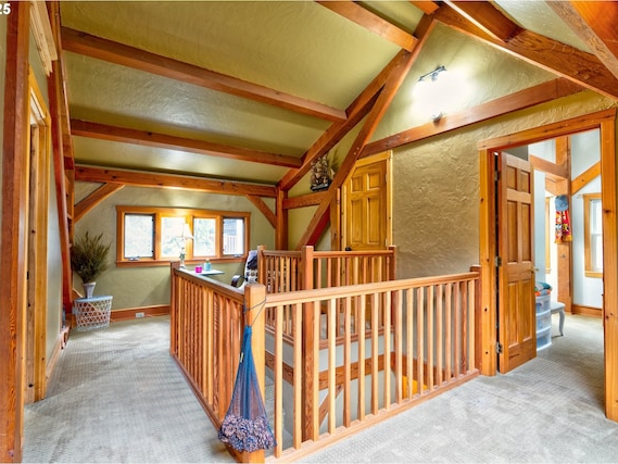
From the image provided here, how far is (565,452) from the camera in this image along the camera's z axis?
177 centimetres

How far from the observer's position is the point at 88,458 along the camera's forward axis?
1703 mm

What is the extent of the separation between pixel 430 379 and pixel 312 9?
344 cm

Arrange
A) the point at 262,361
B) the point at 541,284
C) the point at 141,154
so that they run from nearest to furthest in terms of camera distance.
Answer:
the point at 262,361 < the point at 541,284 < the point at 141,154

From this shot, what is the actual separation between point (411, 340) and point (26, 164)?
2692 mm

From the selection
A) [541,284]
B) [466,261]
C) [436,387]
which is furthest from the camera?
[541,284]

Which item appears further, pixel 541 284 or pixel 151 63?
pixel 541 284

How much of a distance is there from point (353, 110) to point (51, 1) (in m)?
3.30

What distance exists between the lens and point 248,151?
5.17 meters

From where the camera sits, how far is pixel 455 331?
278cm

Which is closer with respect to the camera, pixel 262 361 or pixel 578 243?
pixel 262 361

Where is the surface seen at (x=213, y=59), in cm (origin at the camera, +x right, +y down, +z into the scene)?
(-104, -187, 341)

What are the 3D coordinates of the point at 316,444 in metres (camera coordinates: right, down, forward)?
(0.04, 1.20, 1.78)

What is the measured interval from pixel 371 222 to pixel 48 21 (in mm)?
3524

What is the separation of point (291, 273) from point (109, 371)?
1.98m

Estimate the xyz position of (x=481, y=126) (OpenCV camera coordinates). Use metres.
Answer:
(1.63, -0.99, 2.97)

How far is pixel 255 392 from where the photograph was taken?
154 cm

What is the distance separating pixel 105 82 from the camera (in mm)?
3503

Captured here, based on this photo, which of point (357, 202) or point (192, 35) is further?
point (357, 202)

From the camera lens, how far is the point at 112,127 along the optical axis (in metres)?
4.11

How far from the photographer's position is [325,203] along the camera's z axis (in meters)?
4.93

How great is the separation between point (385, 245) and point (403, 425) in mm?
2218

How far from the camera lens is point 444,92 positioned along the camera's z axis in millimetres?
3269
